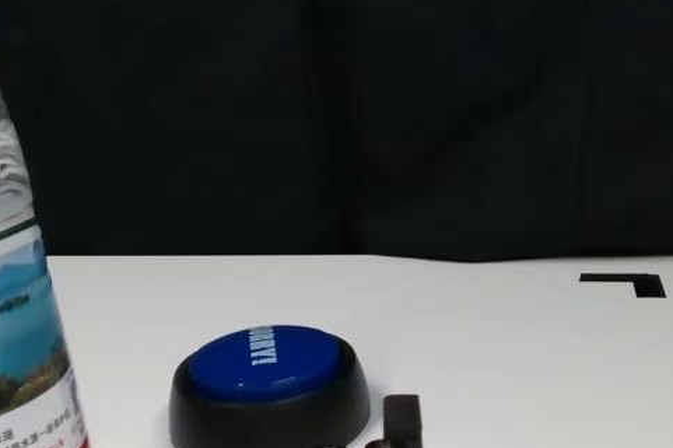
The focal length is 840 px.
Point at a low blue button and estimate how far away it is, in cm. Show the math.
Position in the image: (273, 363)
Endpoints: (189, 375), (339, 353)
Apparent span = √((339 - 189)² + (375 - 353)²) = 152 px
Physical span ≈ 6.2 cm
Distance from the camera = focal length × physical span / apparent span = 840 × 6.2 / 152 = 34.3 cm
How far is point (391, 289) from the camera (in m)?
0.531
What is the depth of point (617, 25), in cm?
49.5
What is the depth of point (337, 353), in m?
0.363
